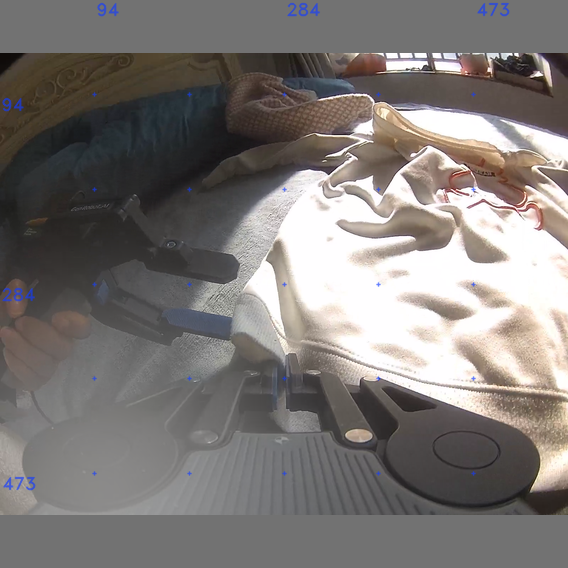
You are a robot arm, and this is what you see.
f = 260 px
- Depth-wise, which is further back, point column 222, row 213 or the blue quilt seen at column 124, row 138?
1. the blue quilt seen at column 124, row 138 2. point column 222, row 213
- 1
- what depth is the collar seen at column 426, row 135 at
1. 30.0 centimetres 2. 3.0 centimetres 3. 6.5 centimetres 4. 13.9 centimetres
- 1
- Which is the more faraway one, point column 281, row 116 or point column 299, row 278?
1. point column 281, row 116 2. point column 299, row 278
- 1
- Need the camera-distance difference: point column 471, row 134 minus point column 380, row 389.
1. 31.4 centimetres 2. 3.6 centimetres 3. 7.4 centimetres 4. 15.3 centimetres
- 1
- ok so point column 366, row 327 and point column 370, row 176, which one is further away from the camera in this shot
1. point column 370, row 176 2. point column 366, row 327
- 1
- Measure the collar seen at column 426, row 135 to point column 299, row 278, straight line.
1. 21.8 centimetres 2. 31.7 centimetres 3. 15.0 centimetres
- 2
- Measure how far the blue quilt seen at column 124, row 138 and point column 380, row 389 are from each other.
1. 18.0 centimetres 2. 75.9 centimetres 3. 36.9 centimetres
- 2
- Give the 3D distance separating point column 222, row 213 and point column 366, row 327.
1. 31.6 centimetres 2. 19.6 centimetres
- 1
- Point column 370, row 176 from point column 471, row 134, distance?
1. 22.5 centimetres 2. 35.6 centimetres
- 2
